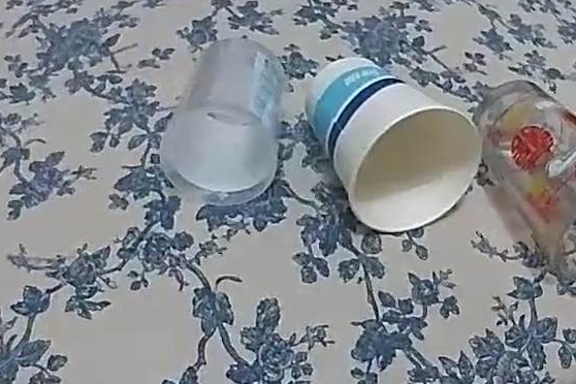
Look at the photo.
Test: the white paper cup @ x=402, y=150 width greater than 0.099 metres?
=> no
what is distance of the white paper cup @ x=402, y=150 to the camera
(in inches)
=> 11.8 inches
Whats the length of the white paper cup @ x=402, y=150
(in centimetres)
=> 9.5 centimetres
